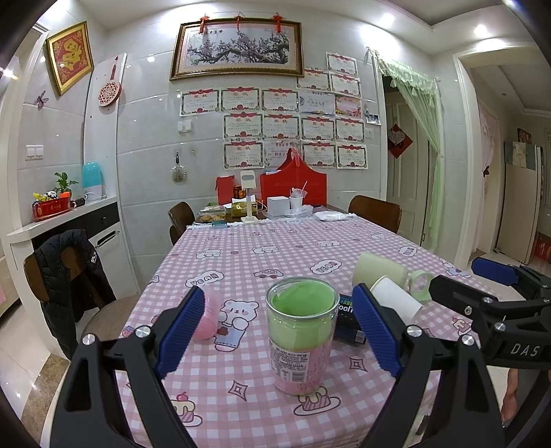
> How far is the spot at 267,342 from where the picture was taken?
Approximately 0.288 metres.
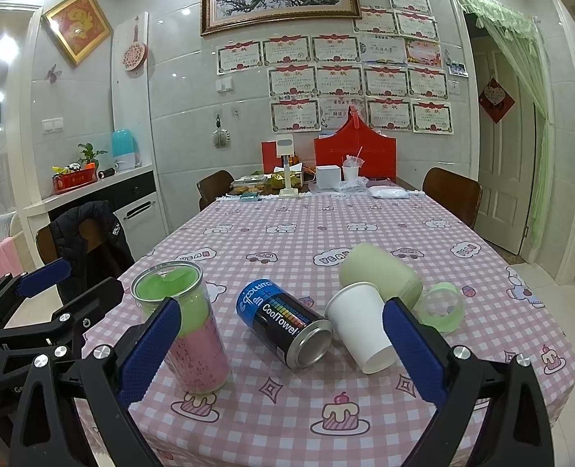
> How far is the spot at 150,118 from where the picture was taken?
Approximately 1.382 metres.
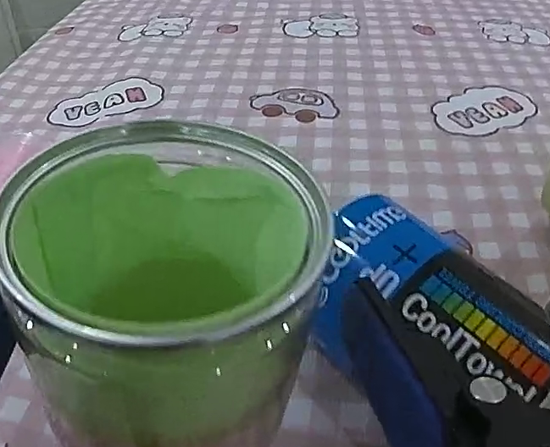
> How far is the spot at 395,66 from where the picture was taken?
Approximately 0.427 metres.
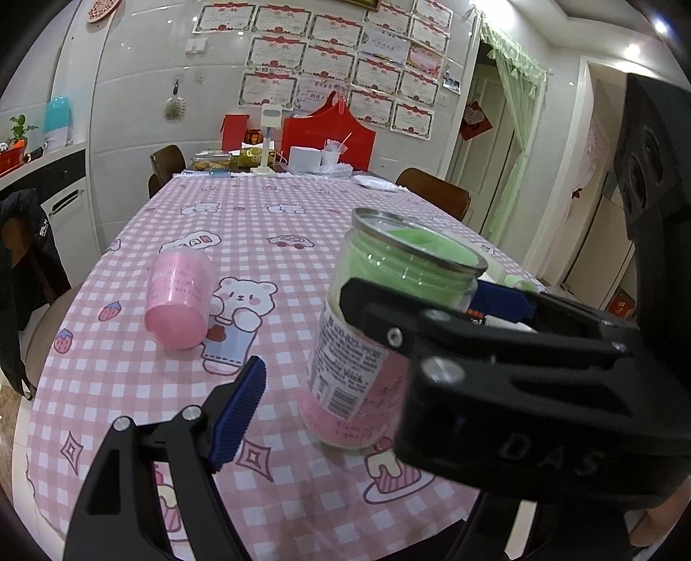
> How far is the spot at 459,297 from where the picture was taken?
Approximately 0.100 metres.
